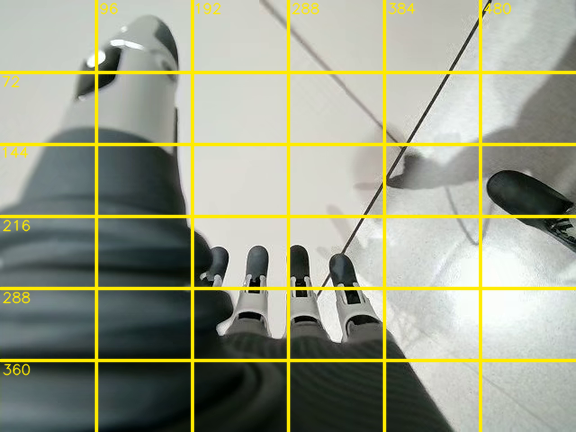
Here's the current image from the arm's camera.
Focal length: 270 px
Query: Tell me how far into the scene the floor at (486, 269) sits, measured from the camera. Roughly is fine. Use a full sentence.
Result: The camera is separated from the floor at (486, 269) by 51 centimetres.
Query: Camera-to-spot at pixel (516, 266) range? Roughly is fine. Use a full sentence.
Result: In this image, the depth of the spot at pixel (516, 266) is roughly 48 centimetres.
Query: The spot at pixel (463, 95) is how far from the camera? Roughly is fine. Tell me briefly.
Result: The depth of the spot at pixel (463, 95) is 53 centimetres.
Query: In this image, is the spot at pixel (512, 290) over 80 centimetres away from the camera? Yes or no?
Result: no
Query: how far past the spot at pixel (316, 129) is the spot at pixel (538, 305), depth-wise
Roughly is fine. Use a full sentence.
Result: The camera's distance to the spot at pixel (538, 305) is greater than its distance to the spot at pixel (316, 129) by 15 centimetres.
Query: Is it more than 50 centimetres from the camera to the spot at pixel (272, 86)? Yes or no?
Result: no
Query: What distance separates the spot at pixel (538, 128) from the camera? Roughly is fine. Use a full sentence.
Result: The spot at pixel (538, 128) is at a depth of 46 centimetres.
